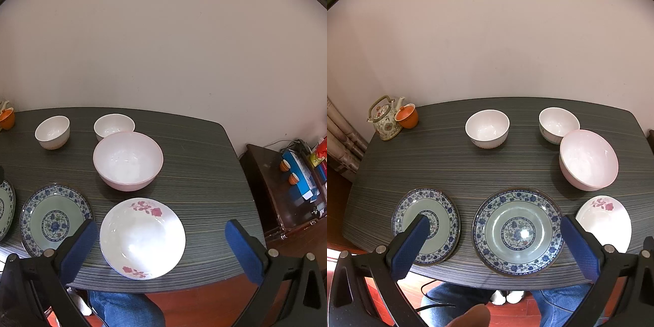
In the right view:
* **the spot at pixel 416,158 distance to camera (metres):** 0.44
* **the orange cup located at 407,117 / the large pink bowl located at 589,160 distance (metres):** 0.57
* **the orange cup located at 407,117 depth from viewpoint (metres):** 0.46
* **viewer distance to the larger blue-patterned plate located at 517,231 (metres):** 0.30
* **the large pink bowl located at 589,160 distance from viewpoint (metres):** 0.34
* **distance camera to the white rose plate located at 606,224 (metres):** 0.27
* **the spot at pixel 376,122 camera range (metres):** 0.45
